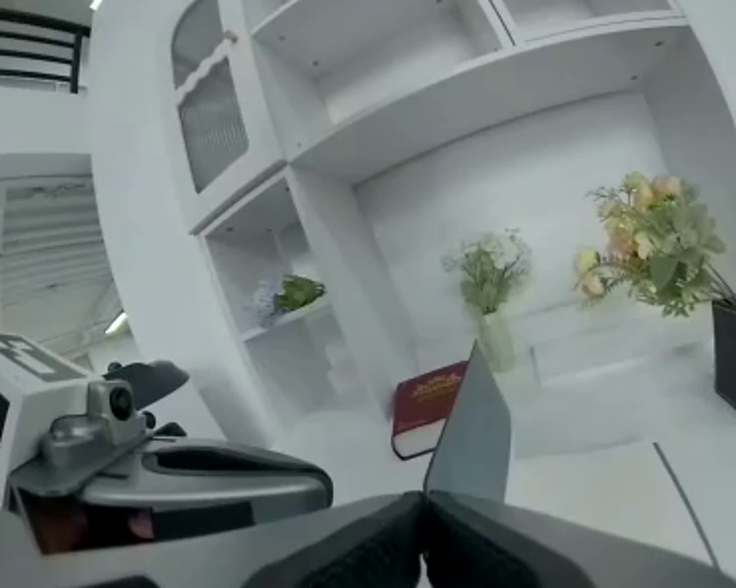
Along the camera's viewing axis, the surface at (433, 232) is 662 millimetres out.
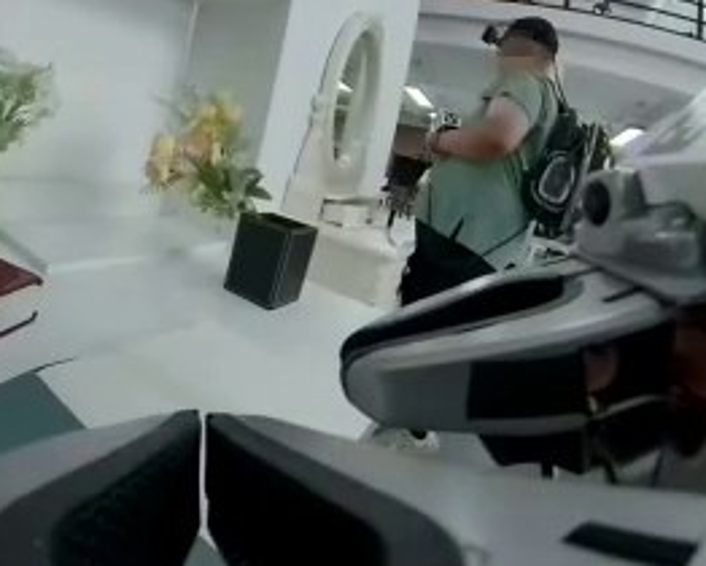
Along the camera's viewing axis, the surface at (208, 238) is 730 millimetres out.
